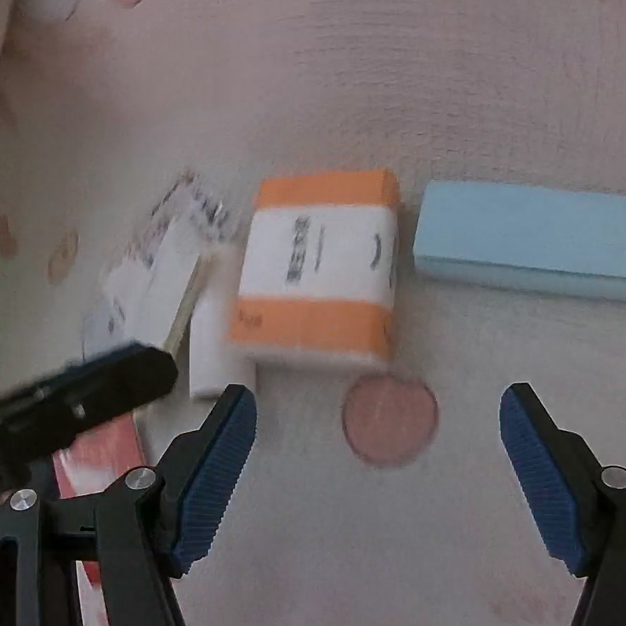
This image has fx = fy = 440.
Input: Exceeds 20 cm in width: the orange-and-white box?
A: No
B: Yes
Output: A
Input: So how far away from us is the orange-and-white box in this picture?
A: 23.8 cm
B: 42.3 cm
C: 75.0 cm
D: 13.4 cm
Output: A
